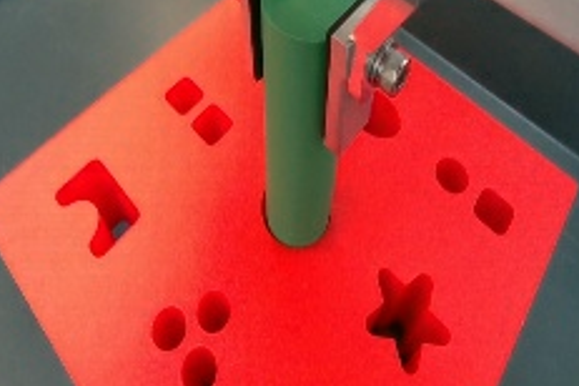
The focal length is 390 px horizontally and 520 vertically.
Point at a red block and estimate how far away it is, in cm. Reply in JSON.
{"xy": [206, 349], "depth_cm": 17.0}
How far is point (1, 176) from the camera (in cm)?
26.1
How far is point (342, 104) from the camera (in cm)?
12.3
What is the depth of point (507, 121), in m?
0.297
